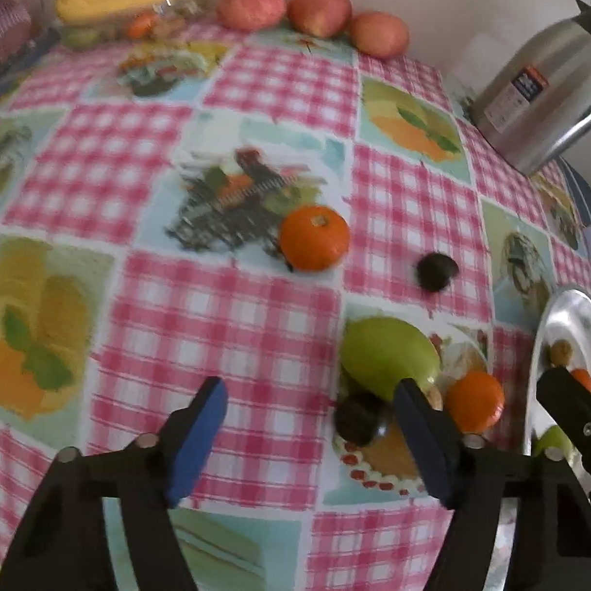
Question: Would you say the small orange located at 315,234 is wider than 5.3 cm? Yes or no?
Answer: no

Question: What is the Euclidean distance between the small orange located at 315,234 and the green fruit located at 382,350?
Answer: Measured in 3D, the distance from the small orange located at 315,234 to the green fruit located at 382,350 is 6.3 cm.

